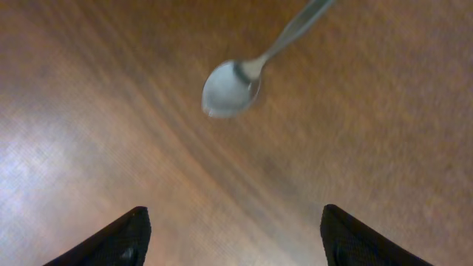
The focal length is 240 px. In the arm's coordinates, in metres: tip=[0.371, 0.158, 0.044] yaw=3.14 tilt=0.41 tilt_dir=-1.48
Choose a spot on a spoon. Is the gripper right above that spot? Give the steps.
Spoon: pixel (233, 80)
Spot straight below the gripper: (238, 183)
Offset right in the picture ~ -0.003 m
Offset up in the picture ~ 0.062 m
Picture right, in the arm's axes = (cos(yaw), sin(yaw)) = (cos(3.14), sin(3.14)) = (-1.000, 0.002)
Picture up, in the arm's axes = (-sin(yaw), cos(yaw)) = (-0.002, -1.000)
Move = offset right * picture right + offset up * picture up = -0.003 * (-1.000, 0.002) + 0.062 * (-0.002, -1.000) = (0.003, -0.062) m
Goal = tip + move = (0.371, 0.158) + (0.003, -0.062) = (0.374, 0.096) m
Length of the move = sqrt(0.003**2 + (-0.062)**2) = 0.062 m
Lined up (within 0.02 m)? 0.062 >= 0.02, so no
